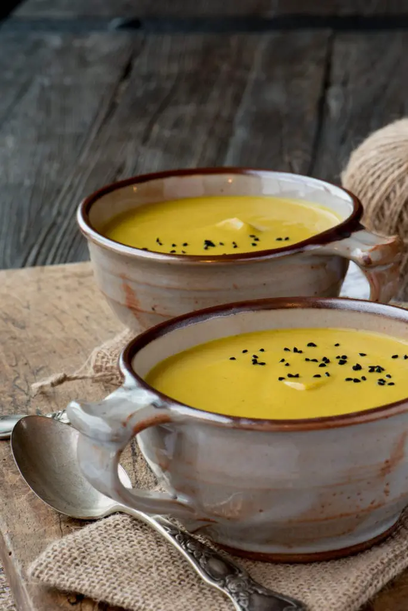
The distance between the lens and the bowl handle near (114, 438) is 0.553 meters.
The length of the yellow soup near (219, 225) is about 0.117 meters.
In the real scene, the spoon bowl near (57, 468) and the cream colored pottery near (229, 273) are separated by 0.119 meters, point to point.
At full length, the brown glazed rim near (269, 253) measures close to 0.132 meters.
